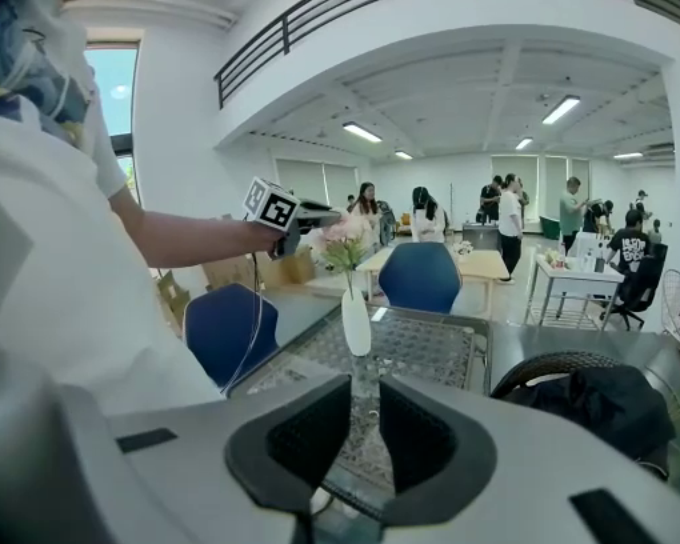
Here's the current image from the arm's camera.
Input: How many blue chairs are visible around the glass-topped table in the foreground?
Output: Two blue chairs
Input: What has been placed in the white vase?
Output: Pink flowers with green stems
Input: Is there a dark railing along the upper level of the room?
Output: Yes, a dark railing runs along the upper level.
Input: Tell me if the spot at pixel (292, 322) is beyond 5.1 feet from the camera.
Output: yes
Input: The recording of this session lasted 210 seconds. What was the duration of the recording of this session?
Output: 210 seconds
Input: What depth would a depth sensor at the camera report for the spot at pixel (472, 256) in feet? Digits only.
Output: 5.9
Input: what is distance of the vase at pixel (355, 322) to the camera
I need it in feet. Digits only.
Output: 1.8
Input: Estimate depth: the flowers at pixel (342, 248). I need it in feet. Digits only.
Output: 1.6
